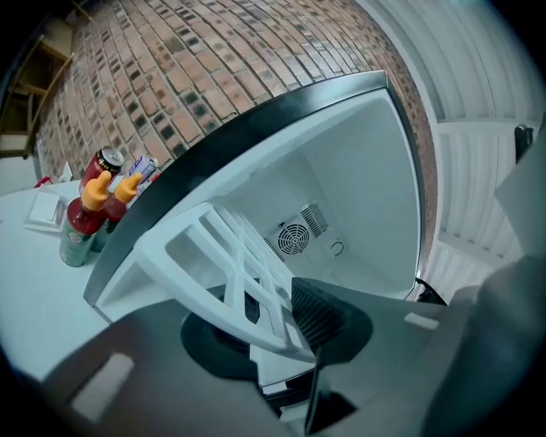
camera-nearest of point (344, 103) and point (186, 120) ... point (344, 103)
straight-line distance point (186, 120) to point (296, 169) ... 14in
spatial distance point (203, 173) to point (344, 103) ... 4in
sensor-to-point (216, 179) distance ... 3in
